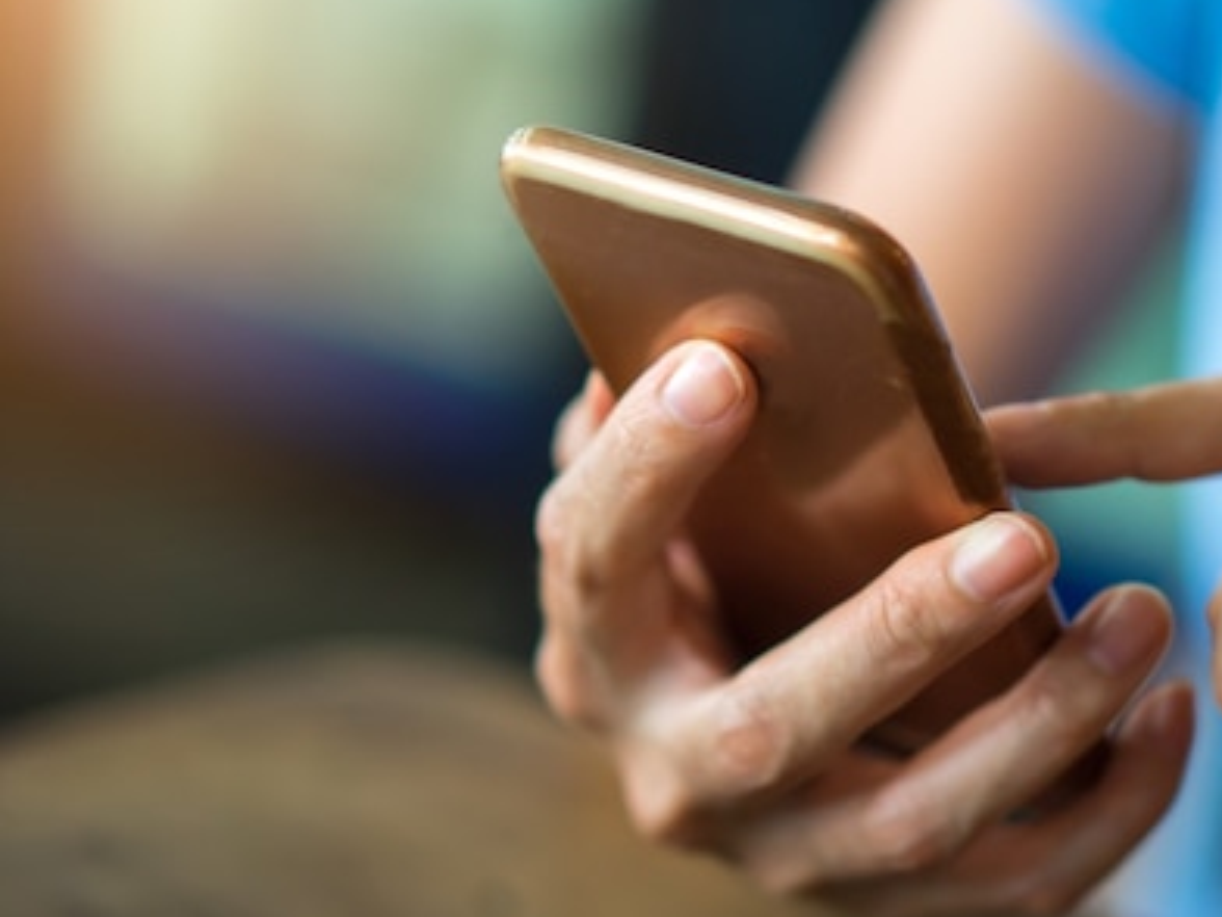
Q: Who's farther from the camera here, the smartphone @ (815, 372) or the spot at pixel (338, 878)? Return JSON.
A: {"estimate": "spot at pixel (338, 878)"}
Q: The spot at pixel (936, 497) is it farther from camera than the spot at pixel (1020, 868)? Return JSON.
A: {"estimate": false}
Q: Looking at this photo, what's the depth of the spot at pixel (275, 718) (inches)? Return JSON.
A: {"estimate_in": 27.7}
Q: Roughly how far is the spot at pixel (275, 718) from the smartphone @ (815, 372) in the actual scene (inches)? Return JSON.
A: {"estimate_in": 11.0}
